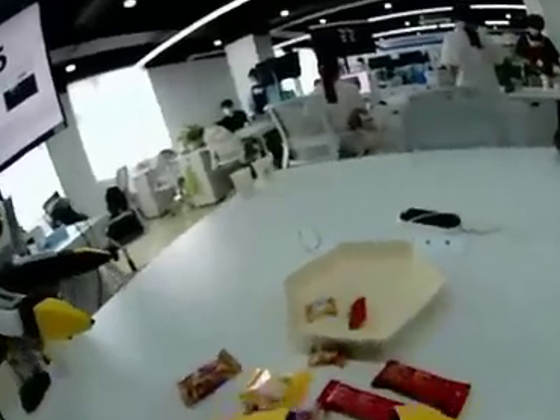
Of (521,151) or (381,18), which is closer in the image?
(521,151)

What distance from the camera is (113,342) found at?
0.51 metres

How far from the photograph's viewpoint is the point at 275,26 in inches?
235.56

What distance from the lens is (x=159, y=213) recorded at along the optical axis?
183.28 inches

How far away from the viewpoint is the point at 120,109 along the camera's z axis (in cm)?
492.7

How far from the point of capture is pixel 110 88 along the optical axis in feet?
15.62

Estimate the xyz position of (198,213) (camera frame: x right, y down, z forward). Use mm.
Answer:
(-1059, 26, 4057)

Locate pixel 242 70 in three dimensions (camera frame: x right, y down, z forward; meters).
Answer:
(-0.911, -3.001, 6.397)

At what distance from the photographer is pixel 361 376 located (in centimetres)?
28.8

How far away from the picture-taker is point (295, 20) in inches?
224.96

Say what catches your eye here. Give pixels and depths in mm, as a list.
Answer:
- red bar (360, 405): 245 mm
- container (402, 272): 413 mm

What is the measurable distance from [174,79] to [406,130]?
5951 mm

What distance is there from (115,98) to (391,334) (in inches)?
231.21

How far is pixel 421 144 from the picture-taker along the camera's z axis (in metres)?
1.01

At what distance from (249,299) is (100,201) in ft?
16.48

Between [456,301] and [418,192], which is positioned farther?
[418,192]

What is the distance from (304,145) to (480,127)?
5.033ft
